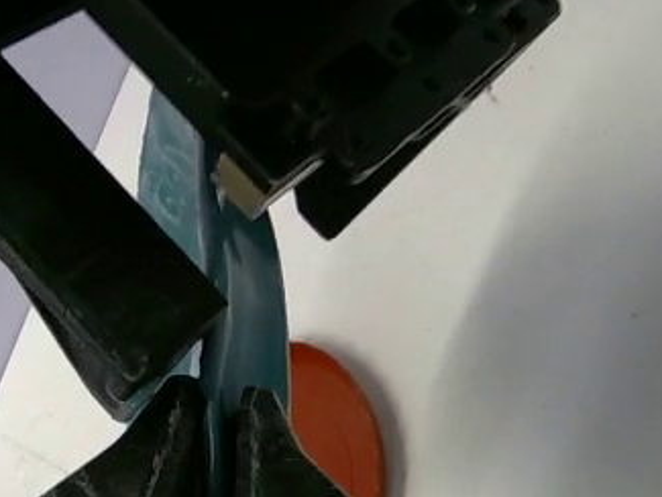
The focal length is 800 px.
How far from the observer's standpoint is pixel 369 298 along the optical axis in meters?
0.489

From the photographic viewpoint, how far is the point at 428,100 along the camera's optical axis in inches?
5.19

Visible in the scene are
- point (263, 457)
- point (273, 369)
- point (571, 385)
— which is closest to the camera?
point (263, 457)

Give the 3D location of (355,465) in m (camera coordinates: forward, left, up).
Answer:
(0.452, -0.014, -0.124)

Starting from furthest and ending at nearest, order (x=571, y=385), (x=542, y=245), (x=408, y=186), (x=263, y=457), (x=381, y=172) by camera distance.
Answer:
(x=408, y=186) > (x=542, y=245) > (x=571, y=385) > (x=381, y=172) > (x=263, y=457)

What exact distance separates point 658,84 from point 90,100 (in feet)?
1.749

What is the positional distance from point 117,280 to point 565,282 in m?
0.328

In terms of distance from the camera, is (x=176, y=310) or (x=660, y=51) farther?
(x=660, y=51)

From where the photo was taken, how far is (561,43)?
45.7 cm

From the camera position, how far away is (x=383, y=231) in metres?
0.499

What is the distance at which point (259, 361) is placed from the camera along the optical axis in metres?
0.139

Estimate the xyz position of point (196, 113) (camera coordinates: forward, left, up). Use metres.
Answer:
(0.116, 0.019, 0.019)

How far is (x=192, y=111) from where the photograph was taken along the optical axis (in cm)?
11.6

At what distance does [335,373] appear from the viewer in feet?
1.571

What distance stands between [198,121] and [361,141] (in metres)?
0.025

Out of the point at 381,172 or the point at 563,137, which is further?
the point at 563,137

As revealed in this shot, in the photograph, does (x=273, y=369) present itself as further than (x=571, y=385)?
No

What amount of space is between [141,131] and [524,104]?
39.0 cm

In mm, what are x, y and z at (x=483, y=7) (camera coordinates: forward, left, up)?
(146, -26, 42)

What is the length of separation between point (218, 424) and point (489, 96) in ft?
1.258

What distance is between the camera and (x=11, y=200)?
0.115 meters

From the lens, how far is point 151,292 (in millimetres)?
118

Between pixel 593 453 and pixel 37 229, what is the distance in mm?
320
